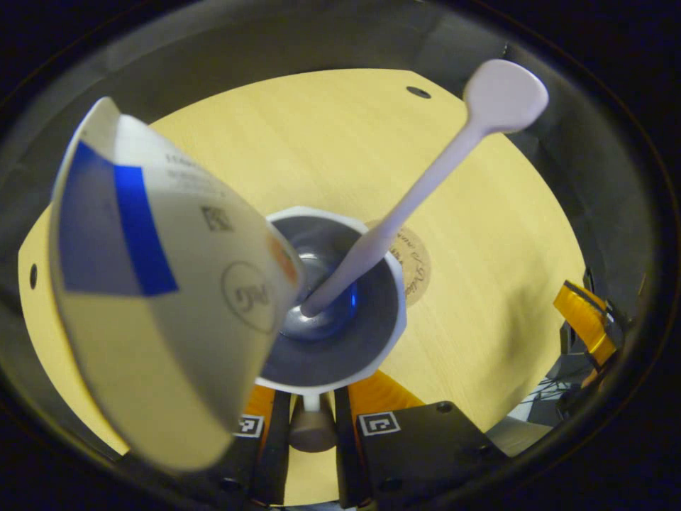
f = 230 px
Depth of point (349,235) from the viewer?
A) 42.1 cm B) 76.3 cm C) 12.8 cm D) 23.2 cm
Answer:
C) 12.8 cm
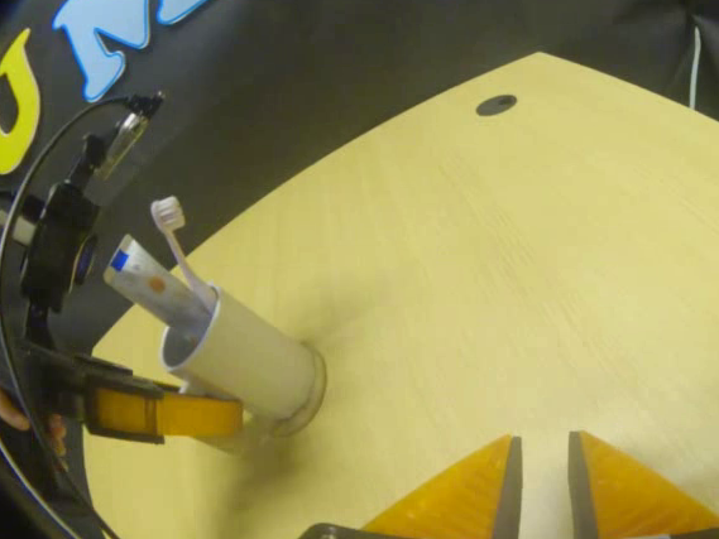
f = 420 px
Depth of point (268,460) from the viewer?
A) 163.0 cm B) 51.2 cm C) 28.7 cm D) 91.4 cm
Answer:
C) 28.7 cm
